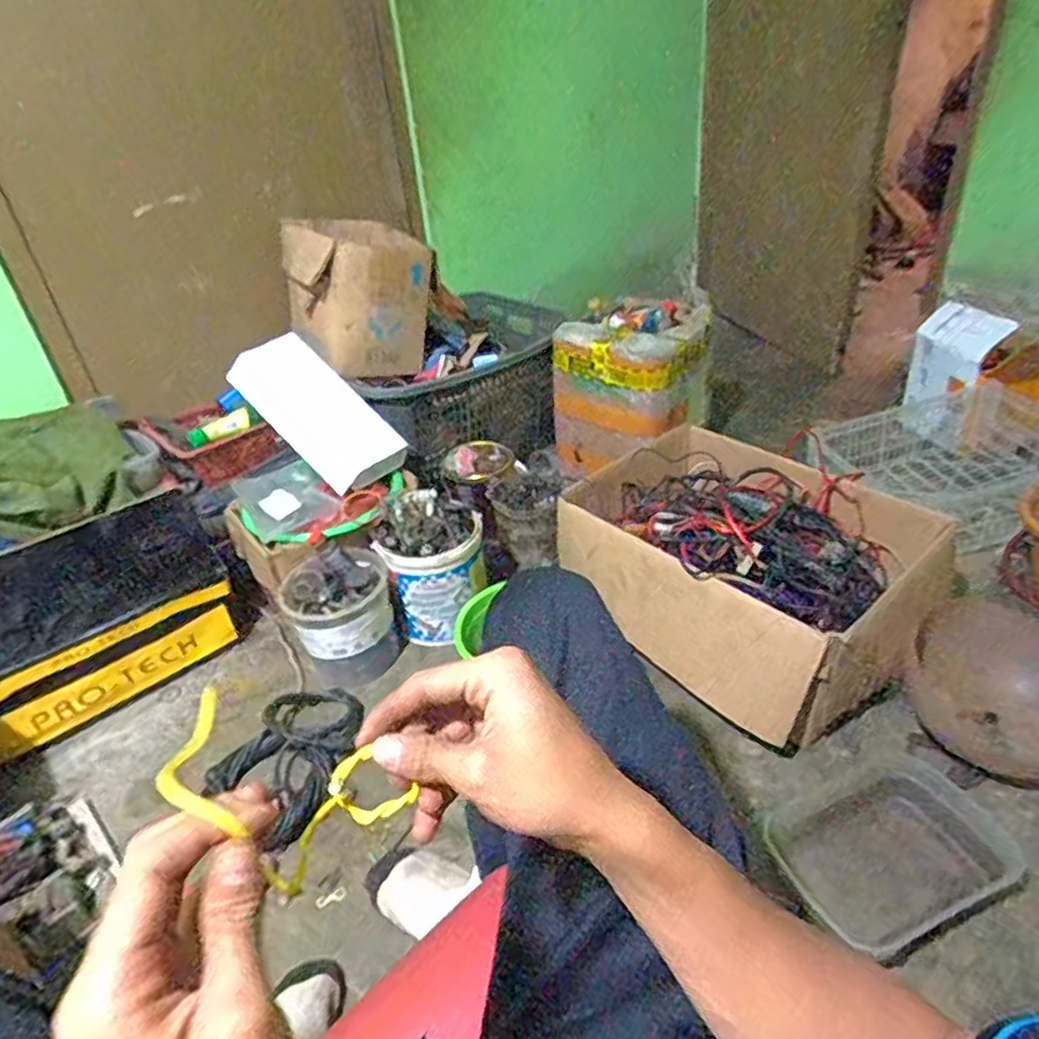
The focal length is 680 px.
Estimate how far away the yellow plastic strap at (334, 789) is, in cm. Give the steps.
Edge pixels: (205, 687), (375, 824)
True size ≈ 9.3 cm
Size in the image = √((375 - 205)² + (824 - 687)²) = 218 px
Depth = focal length · true size / size in the image = 680 · 9.3 / 218 = 29.0 cm
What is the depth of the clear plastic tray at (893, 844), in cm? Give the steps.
Edge pixels: (811, 914), (988, 812)
True size ≈ 24.0 cm
Size in the image = √((988 - 811)² + (914 - 812)²) = 204 px
Depth = focal length · true size / size in the image = 680 · 24.0 / 204 = 80.0 cm
